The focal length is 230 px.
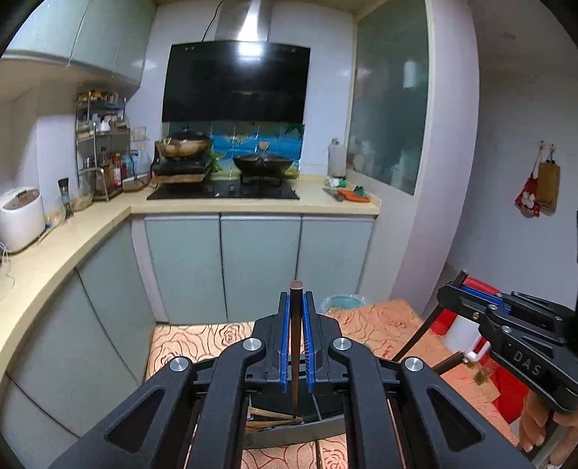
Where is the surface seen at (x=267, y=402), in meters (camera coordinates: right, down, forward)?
(-0.027, 0.199, 0.223)

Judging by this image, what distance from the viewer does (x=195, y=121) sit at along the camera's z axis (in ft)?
3.809

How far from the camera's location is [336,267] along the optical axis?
1.204m

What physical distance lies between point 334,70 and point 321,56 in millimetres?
131

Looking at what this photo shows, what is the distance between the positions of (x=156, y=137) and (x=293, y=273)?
4.007ft

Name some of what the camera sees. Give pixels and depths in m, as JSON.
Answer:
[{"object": "rose-patterned tablecloth", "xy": [188, 347], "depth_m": 0.406}, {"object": "dark brown chopstick", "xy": [295, 343], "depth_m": 0.117}, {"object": "grey utensil tray", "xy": [323, 426], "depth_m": 0.211}]

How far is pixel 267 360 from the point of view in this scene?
0.234 feet

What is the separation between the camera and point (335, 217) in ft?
3.546

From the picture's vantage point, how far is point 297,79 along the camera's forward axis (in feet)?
3.813

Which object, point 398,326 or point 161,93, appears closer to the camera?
point 398,326

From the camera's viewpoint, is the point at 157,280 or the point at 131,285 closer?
the point at 131,285

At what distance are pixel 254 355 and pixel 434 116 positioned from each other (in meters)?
0.957

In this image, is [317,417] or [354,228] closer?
[317,417]

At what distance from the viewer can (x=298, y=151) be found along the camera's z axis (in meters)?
1.465

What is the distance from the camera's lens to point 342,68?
1.252 metres

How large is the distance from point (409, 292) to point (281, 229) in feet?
2.295

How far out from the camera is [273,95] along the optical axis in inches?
46.61

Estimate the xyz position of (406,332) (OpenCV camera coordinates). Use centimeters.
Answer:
(29.0, 24.0, 48.5)
